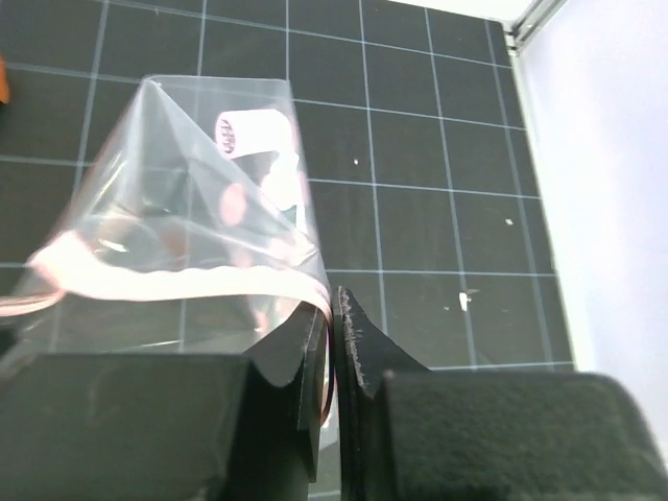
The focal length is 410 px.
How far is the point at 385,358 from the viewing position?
0.084 meters

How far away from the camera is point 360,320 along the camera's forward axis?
110mm

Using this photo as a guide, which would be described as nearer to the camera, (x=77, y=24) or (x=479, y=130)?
(x=77, y=24)

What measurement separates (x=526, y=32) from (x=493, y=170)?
0.286 m

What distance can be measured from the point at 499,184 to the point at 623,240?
161mm

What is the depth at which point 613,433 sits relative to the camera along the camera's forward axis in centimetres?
3.1

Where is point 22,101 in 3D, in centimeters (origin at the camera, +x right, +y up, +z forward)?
(-32.3, 15.3, 41.7)

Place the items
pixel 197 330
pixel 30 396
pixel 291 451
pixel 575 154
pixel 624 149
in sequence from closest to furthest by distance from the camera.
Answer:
pixel 30 396 → pixel 291 451 → pixel 197 330 → pixel 624 149 → pixel 575 154

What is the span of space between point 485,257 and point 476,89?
0.255 m

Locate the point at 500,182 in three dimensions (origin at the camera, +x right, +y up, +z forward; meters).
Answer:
(0.221, 0.091, 0.546)

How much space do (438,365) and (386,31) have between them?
45.6 cm

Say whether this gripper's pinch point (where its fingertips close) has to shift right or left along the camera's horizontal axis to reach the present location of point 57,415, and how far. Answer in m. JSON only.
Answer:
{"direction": "left", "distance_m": 0.018}

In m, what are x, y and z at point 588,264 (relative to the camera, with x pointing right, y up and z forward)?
(0.334, -0.019, 0.535)

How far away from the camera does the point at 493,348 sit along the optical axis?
47.1 centimetres

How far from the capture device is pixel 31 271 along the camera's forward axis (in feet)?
1.223

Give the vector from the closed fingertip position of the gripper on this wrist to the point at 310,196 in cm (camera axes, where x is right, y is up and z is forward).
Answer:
(-2.6, 7.9, 31.9)

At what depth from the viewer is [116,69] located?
0.453 meters

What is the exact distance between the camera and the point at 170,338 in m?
0.389

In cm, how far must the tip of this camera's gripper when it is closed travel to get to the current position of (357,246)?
31.7

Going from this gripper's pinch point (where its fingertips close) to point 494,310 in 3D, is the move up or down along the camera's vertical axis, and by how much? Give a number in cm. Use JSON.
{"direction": "down", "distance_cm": 5.4}

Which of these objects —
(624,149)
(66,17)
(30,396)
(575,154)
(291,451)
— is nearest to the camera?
(30,396)

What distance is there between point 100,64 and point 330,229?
31.5 cm

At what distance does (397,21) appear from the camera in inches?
23.08

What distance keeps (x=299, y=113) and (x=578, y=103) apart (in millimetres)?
389

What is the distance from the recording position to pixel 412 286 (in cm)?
46.7

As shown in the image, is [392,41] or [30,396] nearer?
[30,396]
